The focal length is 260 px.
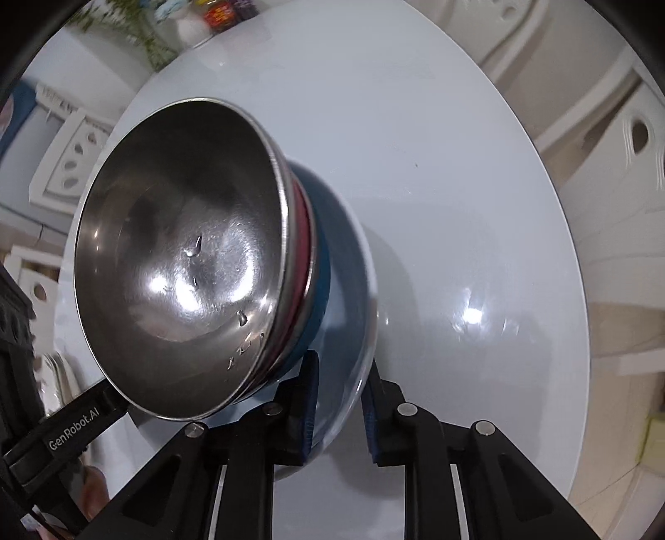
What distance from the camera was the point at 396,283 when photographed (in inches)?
5.23

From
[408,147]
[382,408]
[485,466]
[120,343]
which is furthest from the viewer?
[408,147]

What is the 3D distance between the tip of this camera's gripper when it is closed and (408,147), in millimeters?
142

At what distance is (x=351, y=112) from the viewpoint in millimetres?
165

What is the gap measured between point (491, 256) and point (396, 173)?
76 millimetres

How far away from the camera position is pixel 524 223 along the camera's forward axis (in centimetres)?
11.9

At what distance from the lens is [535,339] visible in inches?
4.19

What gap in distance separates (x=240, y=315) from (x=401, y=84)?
0.22m

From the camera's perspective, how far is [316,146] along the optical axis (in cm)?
16.5

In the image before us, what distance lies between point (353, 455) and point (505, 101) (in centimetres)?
28.6

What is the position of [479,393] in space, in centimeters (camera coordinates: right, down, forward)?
(7.5, 5.3, 11.0)

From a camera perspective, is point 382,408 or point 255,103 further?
point 255,103

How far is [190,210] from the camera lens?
0.12 m

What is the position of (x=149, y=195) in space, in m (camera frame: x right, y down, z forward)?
(-0.099, -0.052, 0.104)

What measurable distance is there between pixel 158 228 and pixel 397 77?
222 millimetres

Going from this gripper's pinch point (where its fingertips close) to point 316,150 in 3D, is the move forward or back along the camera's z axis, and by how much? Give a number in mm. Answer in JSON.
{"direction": "forward", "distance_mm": 35}

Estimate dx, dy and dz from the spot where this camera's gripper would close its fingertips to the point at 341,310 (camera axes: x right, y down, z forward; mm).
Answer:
(2, -27, 3)

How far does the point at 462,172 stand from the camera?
0.443 ft

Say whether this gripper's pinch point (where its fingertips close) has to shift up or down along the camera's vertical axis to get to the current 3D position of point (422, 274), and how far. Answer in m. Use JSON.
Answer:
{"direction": "up", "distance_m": 0.045}

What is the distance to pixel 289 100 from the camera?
18.5cm

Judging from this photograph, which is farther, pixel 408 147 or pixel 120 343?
pixel 408 147

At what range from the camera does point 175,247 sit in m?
0.12

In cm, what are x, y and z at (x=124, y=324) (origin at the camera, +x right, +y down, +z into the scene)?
(-12.3, 1.9, 11.2)

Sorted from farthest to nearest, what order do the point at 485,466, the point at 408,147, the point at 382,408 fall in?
the point at 408,147, the point at 382,408, the point at 485,466

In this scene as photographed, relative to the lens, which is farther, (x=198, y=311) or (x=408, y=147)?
(x=408, y=147)

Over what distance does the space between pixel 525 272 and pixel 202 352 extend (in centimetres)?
18.0

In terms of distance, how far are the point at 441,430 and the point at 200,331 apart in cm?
11.9
